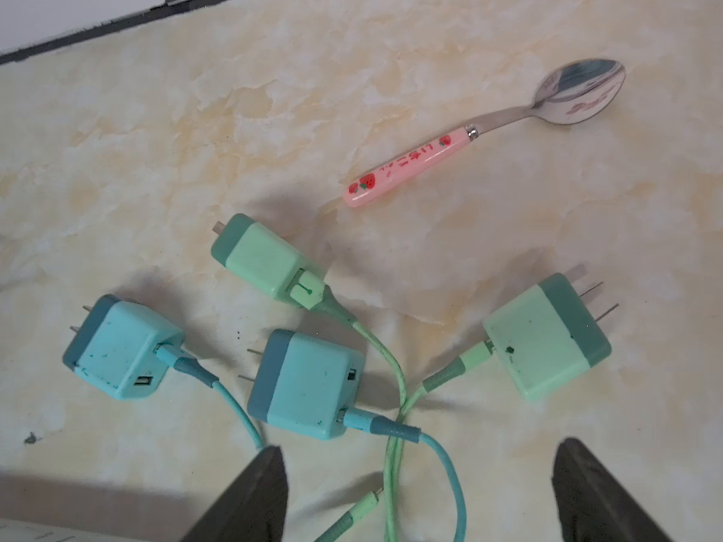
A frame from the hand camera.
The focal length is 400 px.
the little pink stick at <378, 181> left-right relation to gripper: left
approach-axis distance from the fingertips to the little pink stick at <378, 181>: 16.4 cm
